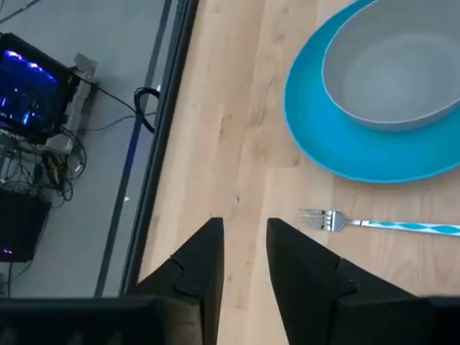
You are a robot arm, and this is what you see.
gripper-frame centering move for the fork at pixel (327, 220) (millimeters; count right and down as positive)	121, 121
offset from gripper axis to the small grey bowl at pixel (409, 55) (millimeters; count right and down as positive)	216, -67
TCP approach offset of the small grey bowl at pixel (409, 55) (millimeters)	303
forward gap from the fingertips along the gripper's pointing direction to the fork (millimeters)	246
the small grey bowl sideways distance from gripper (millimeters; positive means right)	216
